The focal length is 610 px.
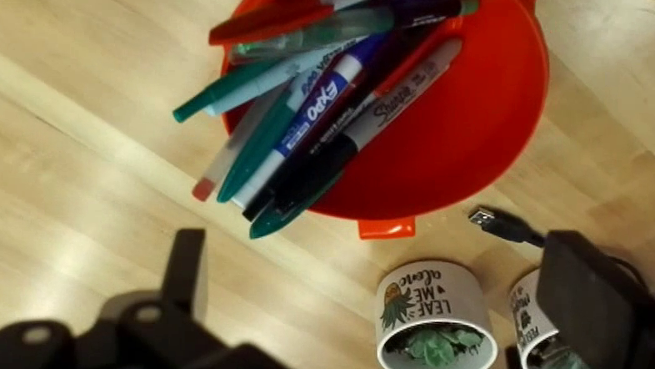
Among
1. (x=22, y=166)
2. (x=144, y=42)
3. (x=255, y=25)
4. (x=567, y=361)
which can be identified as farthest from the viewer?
(x=567, y=361)

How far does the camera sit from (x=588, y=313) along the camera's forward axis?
0.475ft

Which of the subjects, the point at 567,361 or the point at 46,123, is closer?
the point at 46,123

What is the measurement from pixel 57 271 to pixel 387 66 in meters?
0.320

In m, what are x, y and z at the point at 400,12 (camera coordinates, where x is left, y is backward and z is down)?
(-0.033, -0.285, -0.079)

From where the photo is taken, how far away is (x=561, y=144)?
379 mm

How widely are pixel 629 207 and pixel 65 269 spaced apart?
40.6 centimetres

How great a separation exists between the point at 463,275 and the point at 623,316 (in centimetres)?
31.8

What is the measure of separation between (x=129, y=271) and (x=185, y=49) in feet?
0.686

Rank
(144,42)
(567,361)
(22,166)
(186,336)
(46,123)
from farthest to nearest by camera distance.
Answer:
(567,361)
(22,166)
(46,123)
(144,42)
(186,336)

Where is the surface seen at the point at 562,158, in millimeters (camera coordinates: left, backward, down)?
(-140, -385, -16)

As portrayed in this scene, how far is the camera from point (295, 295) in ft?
1.577

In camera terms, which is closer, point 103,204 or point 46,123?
point 46,123

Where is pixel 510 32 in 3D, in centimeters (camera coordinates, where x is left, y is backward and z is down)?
(-8.3, -29.3, -7.0)

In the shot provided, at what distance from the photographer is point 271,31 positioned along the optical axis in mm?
231

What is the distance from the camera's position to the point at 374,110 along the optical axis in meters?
0.308

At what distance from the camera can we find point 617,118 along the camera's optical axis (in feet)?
1.208

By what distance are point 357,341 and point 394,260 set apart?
0.105m

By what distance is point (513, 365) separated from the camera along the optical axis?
0.517 meters

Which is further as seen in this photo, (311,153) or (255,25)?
(311,153)

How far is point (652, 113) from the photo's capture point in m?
0.366

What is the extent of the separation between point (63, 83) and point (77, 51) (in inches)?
1.02

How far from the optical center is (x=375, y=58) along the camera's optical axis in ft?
0.993
